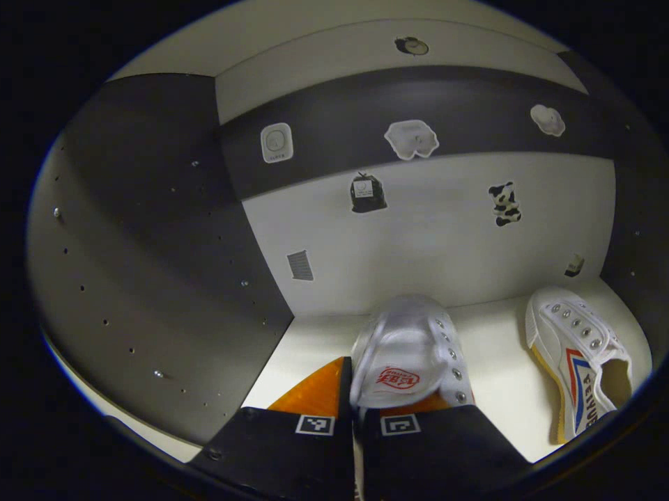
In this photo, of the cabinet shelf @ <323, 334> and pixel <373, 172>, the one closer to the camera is pixel <373, 172>.
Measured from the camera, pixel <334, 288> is 281 mm away.
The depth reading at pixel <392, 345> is 136 mm.
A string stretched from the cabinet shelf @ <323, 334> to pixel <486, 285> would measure 230 mm.
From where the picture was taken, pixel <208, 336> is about 175 mm away.
